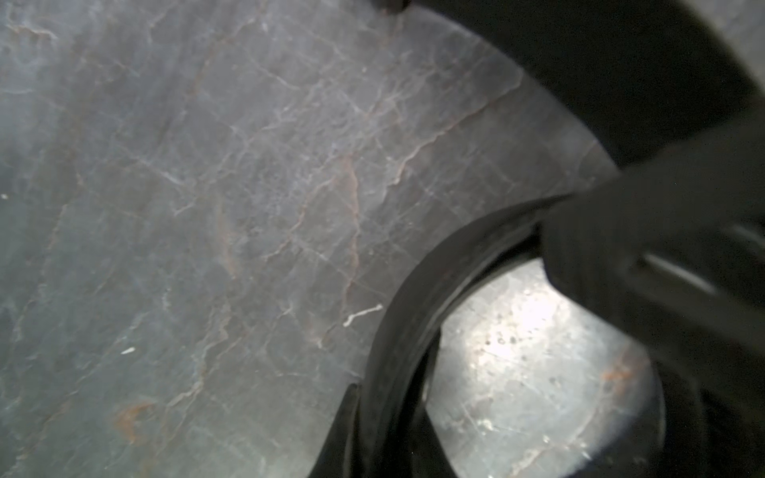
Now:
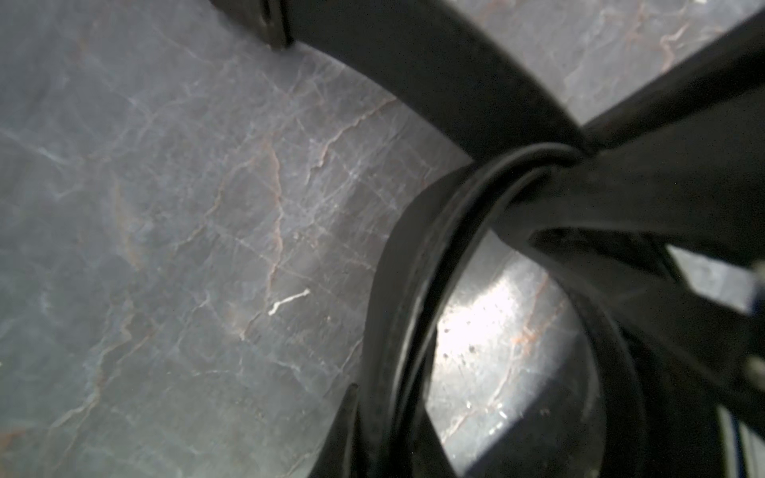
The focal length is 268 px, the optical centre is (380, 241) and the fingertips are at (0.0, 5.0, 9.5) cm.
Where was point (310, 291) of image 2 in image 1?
[382, 306]
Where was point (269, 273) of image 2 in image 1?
[345, 287]
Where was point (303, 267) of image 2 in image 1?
[377, 282]
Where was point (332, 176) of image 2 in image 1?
[408, 194]
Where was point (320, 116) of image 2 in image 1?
[398, 134]
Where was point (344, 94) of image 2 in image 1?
[422, 110]
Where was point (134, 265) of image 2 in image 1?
[231, 274]
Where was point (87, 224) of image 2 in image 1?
[197, 236]
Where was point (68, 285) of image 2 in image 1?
[182, 288]
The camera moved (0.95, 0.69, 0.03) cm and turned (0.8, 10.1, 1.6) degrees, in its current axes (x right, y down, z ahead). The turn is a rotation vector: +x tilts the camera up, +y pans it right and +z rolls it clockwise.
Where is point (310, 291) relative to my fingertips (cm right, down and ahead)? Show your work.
Match in image 1: (382, 306)
Lens distortion: small
Without the rotation = (382, 306) rotated by (-0.8, -10.1, -1.6) degrees = (336, 311)
Parallax in x = 336 - 310 = 26 px
Pixels from centre = 336 - 380 = -44 px
Depth = (focal length * move right - pixels from centre * move ahead) / parallax = (268 * 0.95 - (-44) * 0.03) / 26 = (254.6 - (-1.32)) / 26 = 255.92 / 26 = 9.8 cm
Right of the camera = (x - centre x) * depth / focal length = (310 - 380) * 9.8 / 268 = -2.6 cm
Down from the camera = (y - centre y) * depth / focal length = (291 - 241) * 9.8 / 268 = 1.8 cm
Offset = (right, down, depth) - fingertips = (-2.6, 1.8, 9.8) - (0.0, 5.0, 9.5) = (-2.6, -3.2, 0.3) cm
Is that point where the fingertips would close? no
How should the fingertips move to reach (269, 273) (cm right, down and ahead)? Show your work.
Match in image 1: (345, 287)
Lens distortion: small
Without the rotation = (345, 287) rotated by (-0.8, -10.1, -1.6) degrees = (297, 294)
Parallax in x = 297 - 269 = 28 px
Pixels from centre = 297 - 380 = -83 px
Depth = (focal length * move right - pixels from centre * move ahead) / parallax = (268 * 0.95 - (-83) * 0.03) / 28 = (254.6 - (-2.49)) / 28 = 257.09 / 28 = 9.2 cm
Right of the camera = (x - centre x) * depth / focal length = (269 - 380) * 9.2 / 268 = -3.8 cm
Down from the camera = (y - centre y) * depth / focal length = (273 - 241) * 9.2 / 268 = 1.1 cm
Offset = (right, down, depth) - fingertips = (-3.8, 1.1, 9.2) - (0.0, 5.0, 9.5) = (-3.8, -3.9, -0.3) cm
Is that point where the fingertips would close? no
